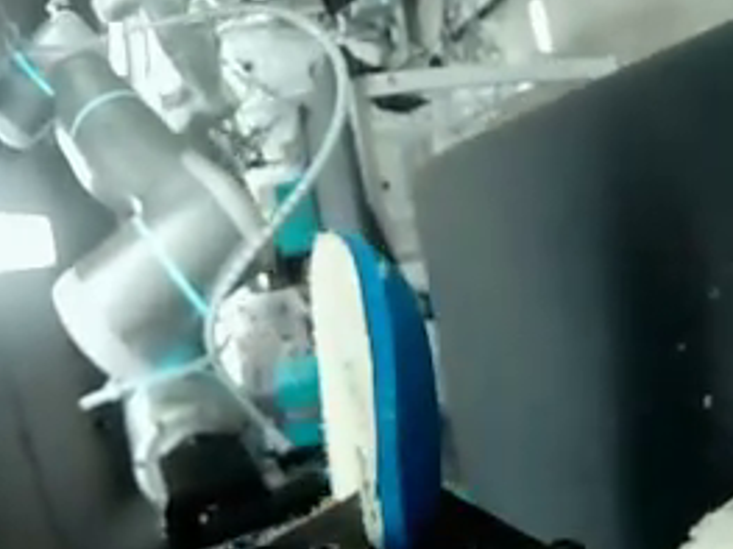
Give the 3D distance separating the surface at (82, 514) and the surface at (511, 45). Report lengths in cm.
430.2cm
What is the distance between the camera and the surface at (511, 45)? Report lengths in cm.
190.6cm
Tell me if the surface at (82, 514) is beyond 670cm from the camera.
no
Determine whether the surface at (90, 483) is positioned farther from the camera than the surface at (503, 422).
yes
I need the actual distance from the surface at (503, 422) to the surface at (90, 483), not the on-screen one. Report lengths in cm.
471.9cm
